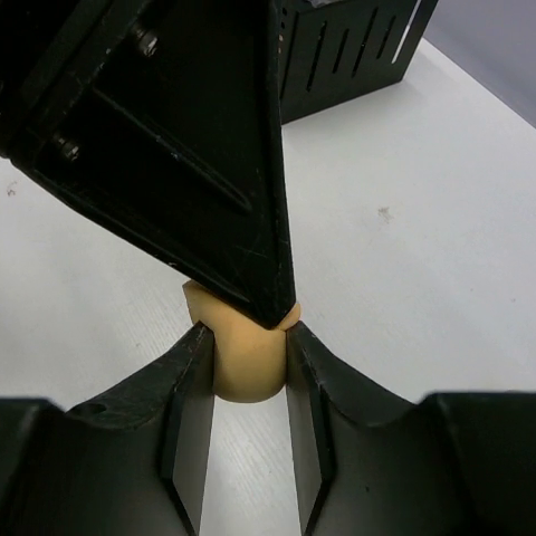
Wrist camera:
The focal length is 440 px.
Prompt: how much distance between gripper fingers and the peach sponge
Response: Around 0.8 in to the peach sponge.

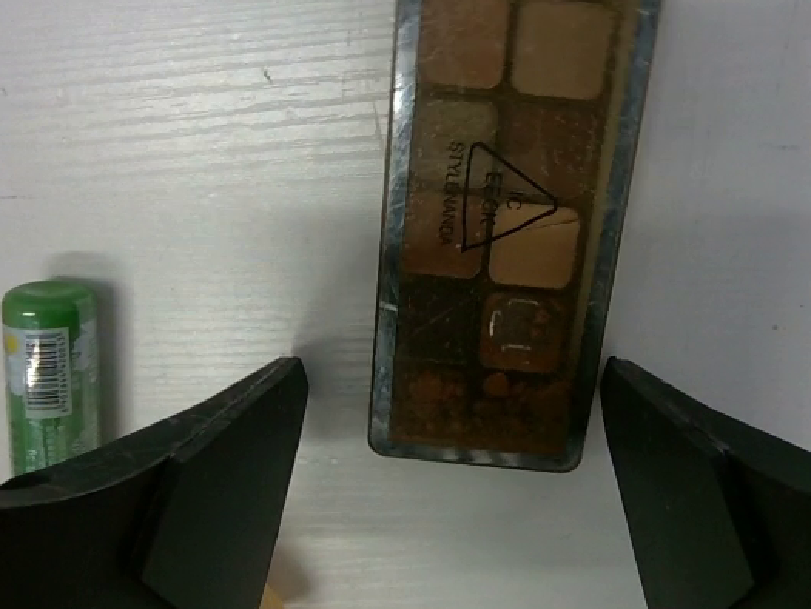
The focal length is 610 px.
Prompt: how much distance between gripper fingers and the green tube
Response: Around 3.5 in to the green tube.

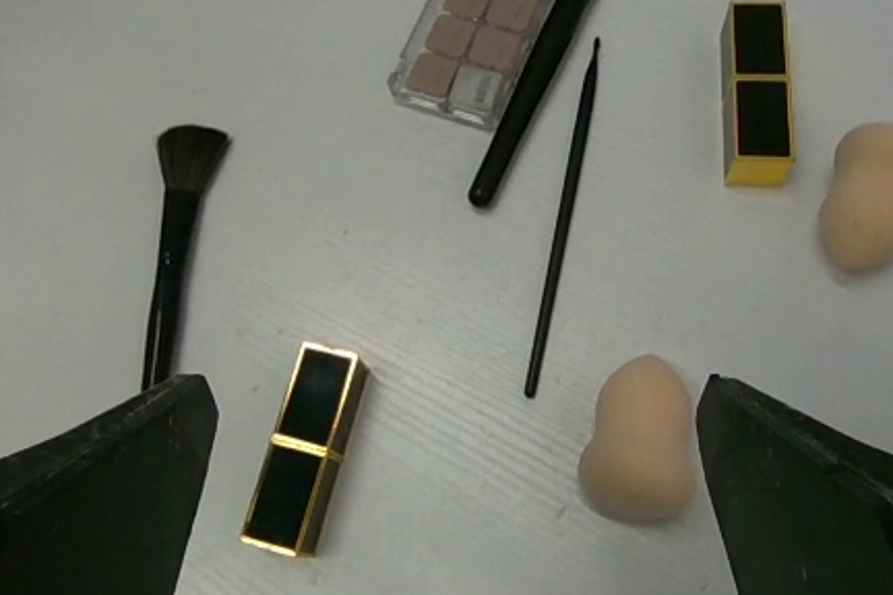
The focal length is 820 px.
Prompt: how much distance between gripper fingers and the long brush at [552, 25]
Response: Around 9.7 in to the long brush at [552, 25].

